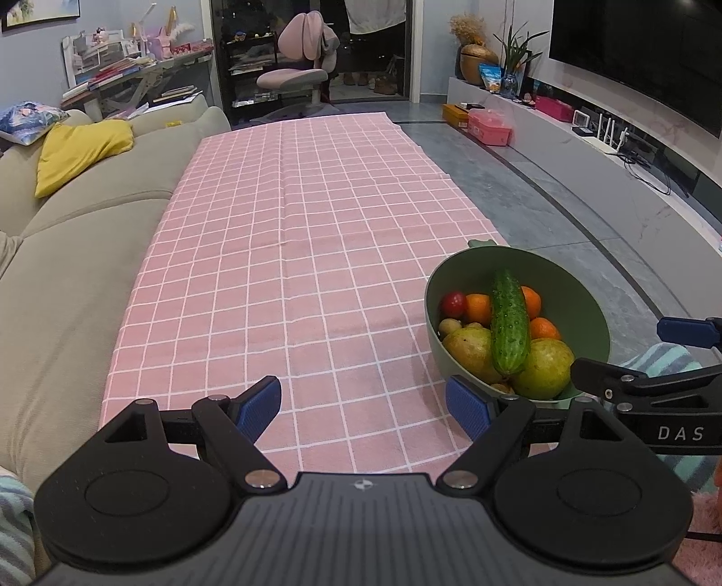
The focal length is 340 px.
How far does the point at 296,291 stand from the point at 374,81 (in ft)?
11.77

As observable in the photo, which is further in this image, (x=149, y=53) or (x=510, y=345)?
(x=149, y=53)

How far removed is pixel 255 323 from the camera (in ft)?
1.27

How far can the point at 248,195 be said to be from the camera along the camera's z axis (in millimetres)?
613

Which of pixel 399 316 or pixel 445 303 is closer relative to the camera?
pixel 445 303

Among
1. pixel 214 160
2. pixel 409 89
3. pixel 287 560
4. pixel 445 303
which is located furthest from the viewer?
pixel 409 89

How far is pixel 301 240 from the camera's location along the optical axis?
0.50 metres

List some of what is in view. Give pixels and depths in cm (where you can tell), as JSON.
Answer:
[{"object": "bowl", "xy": [591, 315], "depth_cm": 30.1}, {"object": "yellow cushion", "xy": [76, 153]}, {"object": "beige sofa", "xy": [67, 252]}, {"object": "cucumber", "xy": [510, 322], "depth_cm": 26.7}]

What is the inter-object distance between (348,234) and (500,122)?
195.0cm

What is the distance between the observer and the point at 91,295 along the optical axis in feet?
1.40

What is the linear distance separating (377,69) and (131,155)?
3.35m

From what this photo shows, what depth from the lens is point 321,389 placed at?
32.8cm

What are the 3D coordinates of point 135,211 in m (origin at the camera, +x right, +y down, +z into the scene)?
(-0.529, -0.206, 0.628)

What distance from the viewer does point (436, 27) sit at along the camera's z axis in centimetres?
214.3

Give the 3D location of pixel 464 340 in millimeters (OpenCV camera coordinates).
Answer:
(93, 36, 299)

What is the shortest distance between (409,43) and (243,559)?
3.30 meters

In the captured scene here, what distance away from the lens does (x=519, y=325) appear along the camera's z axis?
26.3cm

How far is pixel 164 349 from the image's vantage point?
0.36m
